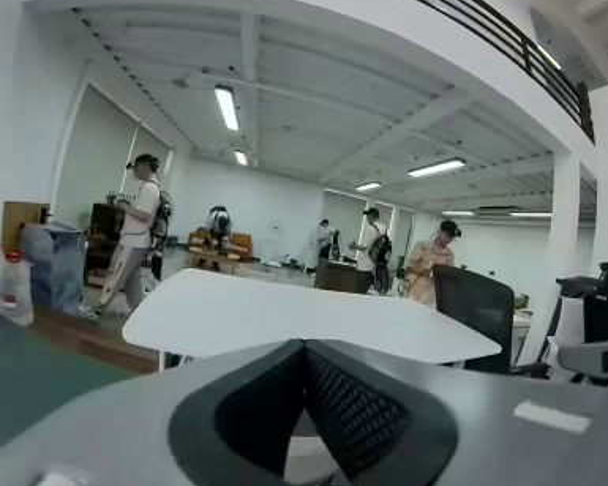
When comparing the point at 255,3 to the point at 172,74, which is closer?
the point at 255,3

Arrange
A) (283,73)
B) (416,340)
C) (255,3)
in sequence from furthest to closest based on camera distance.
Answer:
(283,73)
(255,3)
(416,340)

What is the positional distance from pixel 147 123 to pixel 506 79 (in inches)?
207.07

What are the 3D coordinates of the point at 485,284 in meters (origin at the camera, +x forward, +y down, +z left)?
(0.790, 0.172, -0.697)

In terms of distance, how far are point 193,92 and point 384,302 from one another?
12.248 ft

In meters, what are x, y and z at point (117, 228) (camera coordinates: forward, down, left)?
(2.843, -0.172, 2.609)

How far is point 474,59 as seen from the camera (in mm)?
1306

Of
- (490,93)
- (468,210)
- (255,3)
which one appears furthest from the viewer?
(468,210)

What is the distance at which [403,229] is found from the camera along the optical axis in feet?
17.806

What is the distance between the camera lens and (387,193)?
5.341 m

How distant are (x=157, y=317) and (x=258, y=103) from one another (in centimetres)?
338.1

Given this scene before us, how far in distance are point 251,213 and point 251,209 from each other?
113 millimetres

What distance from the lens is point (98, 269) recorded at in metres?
2.750

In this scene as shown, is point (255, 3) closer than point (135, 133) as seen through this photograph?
Yes

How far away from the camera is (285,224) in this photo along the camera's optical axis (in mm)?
5652

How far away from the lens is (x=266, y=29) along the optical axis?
5.295ft

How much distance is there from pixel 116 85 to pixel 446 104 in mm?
4212

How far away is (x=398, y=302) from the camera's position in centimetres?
119.9

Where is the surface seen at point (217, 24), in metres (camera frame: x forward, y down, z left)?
(1.578, -1.958, 0.790)

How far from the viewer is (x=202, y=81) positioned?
263.3cm

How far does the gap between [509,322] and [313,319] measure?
2.359 ft

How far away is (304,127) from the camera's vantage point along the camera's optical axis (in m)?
3.716

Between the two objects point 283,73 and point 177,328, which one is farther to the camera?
point 283,73
